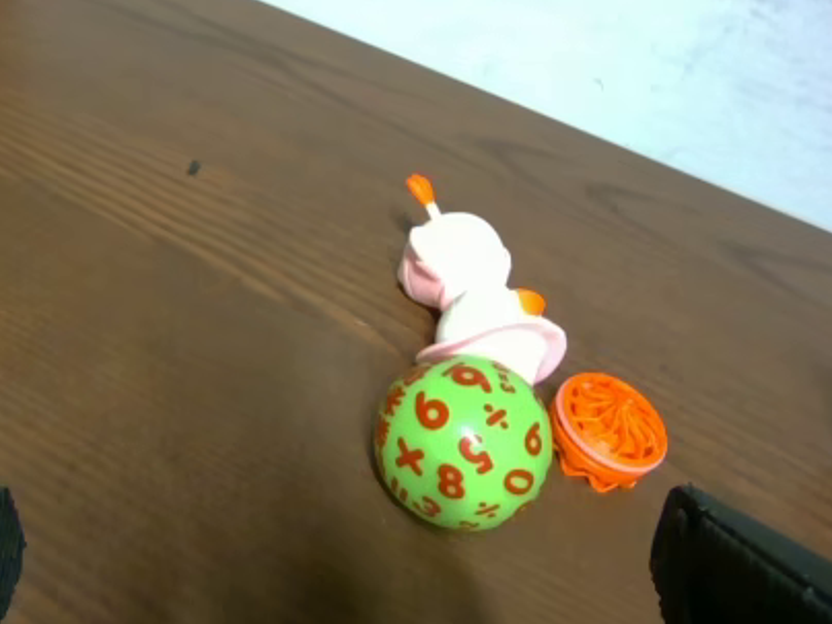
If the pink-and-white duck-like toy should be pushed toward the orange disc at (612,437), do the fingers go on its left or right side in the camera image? left
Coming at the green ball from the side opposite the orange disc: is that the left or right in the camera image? left
